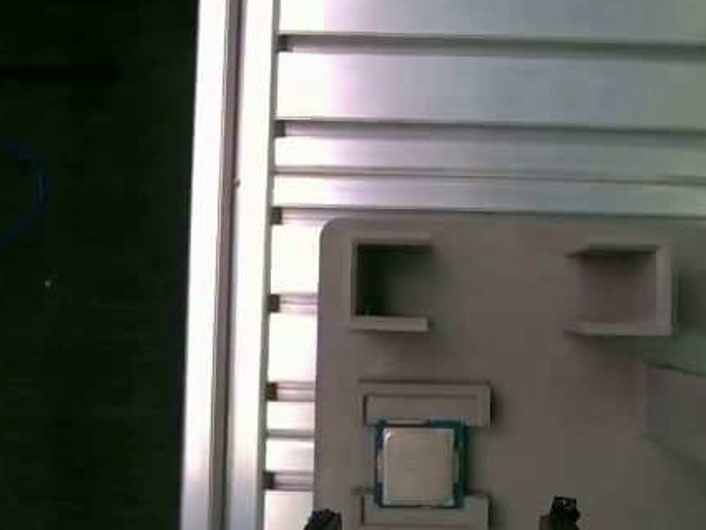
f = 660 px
Give an estimate of the distance between the grey moulded plastic tray @ (537, 368) and the surface at (12, 29).
A: 647 millimeters B: 326 millimeters C: 165 millimeters D: 1282 millimeters
D

distance camera the grey moulded plastic tray @ (537, 368)
A: 285 millimeters B: 575 millimeters
A

How far is the surface at (399, 67) to the small square silvery-grey metal cpu @ (417, 466)?
A: 1755 millimeters B: 178 millimeters C: 382 millimeters D: 819 millimeters
B

How far are the surface at (193, 230) and the surface at (304, 377) from each other?
A: 85 millimeters B: 366 millimeters C: 176 millimeters
A

Which of the surface at (12, 29) and the small square silvery-grey metal cpu @ (417, 466) is at the greater distance from the camera?
A: the small square silvery-grey metal cpu @ (417, 466) B: the surface at (12, 29)
B

